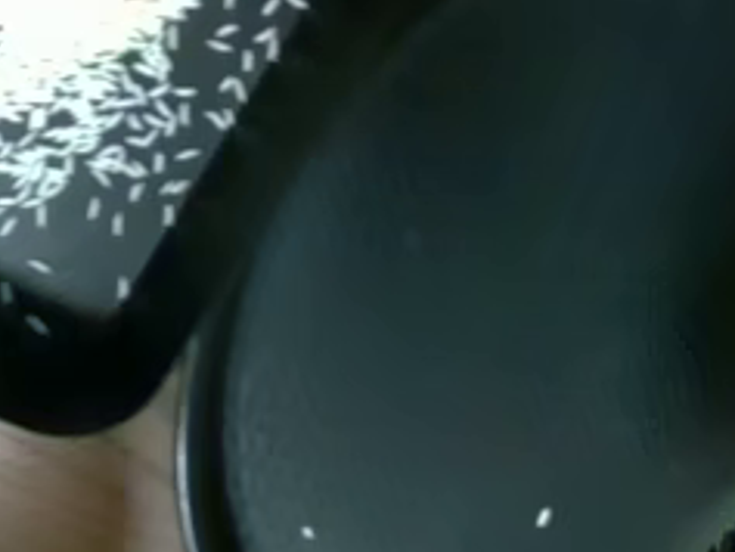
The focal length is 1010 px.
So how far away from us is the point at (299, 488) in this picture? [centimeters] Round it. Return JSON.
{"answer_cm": 33}
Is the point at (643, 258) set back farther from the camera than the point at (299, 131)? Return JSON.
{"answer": true}
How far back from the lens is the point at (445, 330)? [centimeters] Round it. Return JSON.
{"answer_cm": 32}
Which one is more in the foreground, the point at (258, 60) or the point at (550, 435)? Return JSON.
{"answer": "point at (258, 60)"}
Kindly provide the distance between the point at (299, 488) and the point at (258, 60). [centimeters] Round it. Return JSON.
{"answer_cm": 14}
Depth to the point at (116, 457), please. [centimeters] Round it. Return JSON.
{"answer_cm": 31}
